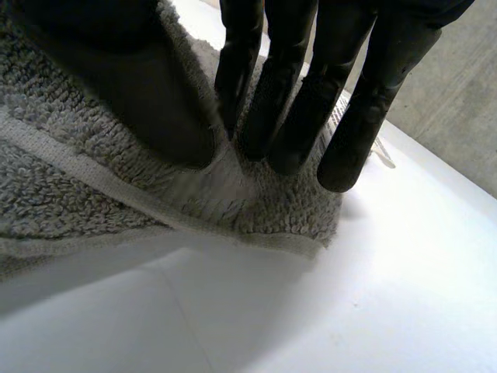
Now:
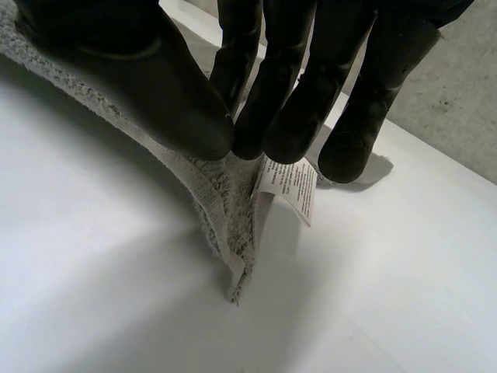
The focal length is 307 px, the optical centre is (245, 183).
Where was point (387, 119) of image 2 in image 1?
[486, 192]
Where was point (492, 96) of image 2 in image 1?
out of view
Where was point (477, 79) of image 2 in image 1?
out of view
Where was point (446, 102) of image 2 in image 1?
out of view
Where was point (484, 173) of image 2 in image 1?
out of view
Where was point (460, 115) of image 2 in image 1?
out of view
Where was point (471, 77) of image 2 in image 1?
out of view
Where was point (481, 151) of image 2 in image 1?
out of view
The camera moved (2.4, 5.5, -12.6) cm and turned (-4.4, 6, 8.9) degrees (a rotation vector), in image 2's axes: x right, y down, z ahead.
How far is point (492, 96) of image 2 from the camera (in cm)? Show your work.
Same point in image 1: out of view, so can't triangulate
Depth ≈ 52.2 cm
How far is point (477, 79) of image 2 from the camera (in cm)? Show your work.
Same point in image 1: out of view, so can't triangulate
Depth ≈ 52.9 cm
